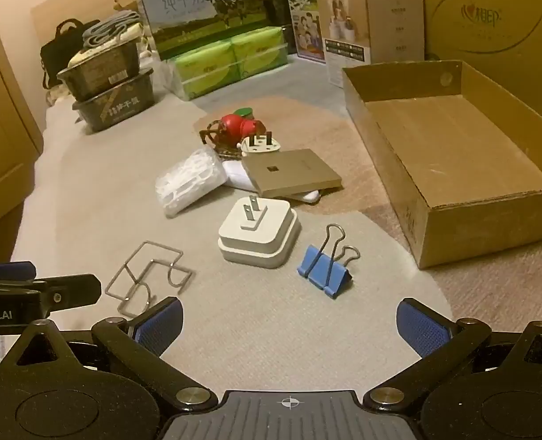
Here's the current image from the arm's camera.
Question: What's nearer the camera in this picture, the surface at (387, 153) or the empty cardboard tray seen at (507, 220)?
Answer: The empty cardboard tray seen at (507, 220).

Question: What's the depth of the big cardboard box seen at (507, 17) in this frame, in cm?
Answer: Approx. 31.5 centimetres.

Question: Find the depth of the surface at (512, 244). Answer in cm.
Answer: Approx. 23.7 centimetres.

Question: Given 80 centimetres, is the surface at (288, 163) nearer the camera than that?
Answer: Yes.

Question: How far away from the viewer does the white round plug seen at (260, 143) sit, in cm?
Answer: Approx. 41.8 centimetres.

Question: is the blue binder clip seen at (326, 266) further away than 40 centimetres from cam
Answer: No.

